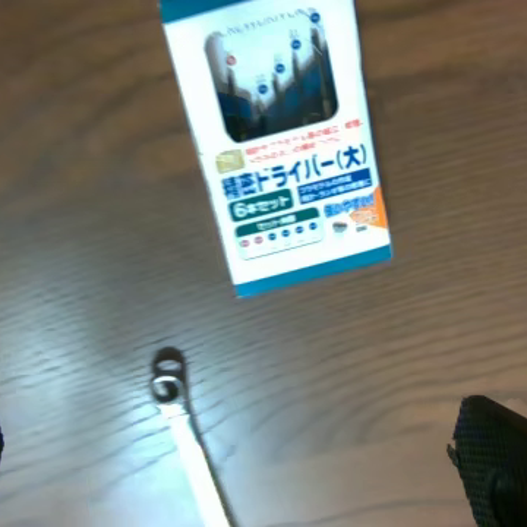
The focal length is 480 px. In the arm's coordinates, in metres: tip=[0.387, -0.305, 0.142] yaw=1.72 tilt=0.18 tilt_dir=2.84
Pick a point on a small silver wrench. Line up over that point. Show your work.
Small silver wrench: at (170, 366)
Spot straight below the gripper: (200, 252)
Gap right in the image ~ -0.017 m
Gap up in the image ~ -0.064 m
Image right, in the arm's axes = (cos(yaw), sin(yaw)) = (cos(1.72), sin(1.72)) = (-0.149, 0.989)
Image up, in the arm's axes = (-sin(yaw), cos(yaw)) = (-0.989, -0.149)
Move = gap right * image right + gap up * image up = -0.017 * (-0.149, 0.989) + (-0.064) * (-0.989, -0.149) = (0.066, -0.007) m
Target = tip + move = (0.387, -0.305) + (0.066, -0.007) = (0.453, -0.312) m
Distance to move = sqrt(0.066**2 + (-0.007)**2) = 0.066 m
Lined up already (within 0.02 m)? 0.066 >= 0.02, so no
